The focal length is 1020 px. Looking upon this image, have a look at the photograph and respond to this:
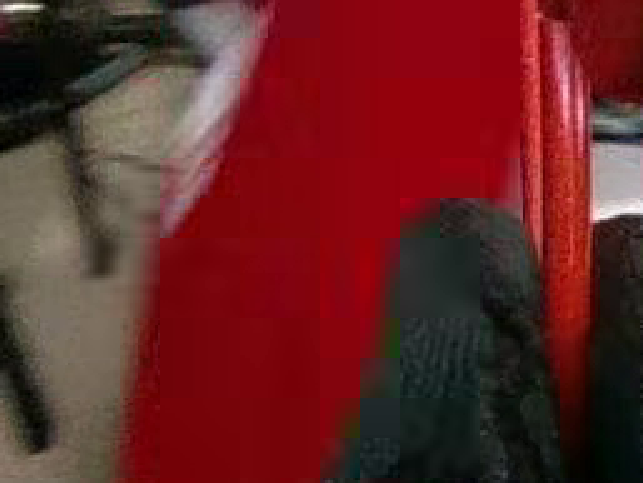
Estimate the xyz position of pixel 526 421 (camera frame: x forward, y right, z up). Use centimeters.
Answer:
(6.2, 1.3, -1.1)

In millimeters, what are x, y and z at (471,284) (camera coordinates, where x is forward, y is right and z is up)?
(72, 11, -3)

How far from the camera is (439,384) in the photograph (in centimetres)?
6.4

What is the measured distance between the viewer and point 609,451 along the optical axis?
0.213 ft

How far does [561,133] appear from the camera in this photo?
8.0 centimetres

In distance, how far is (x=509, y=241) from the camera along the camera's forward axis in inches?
3.07

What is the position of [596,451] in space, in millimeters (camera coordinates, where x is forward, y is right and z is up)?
(66, 18, -14)

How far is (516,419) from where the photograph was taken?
0.061m

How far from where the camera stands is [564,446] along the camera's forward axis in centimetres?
6.8

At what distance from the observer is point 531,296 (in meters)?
0.074

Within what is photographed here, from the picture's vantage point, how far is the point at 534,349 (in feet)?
0.222

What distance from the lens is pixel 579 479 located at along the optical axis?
0.067 metres
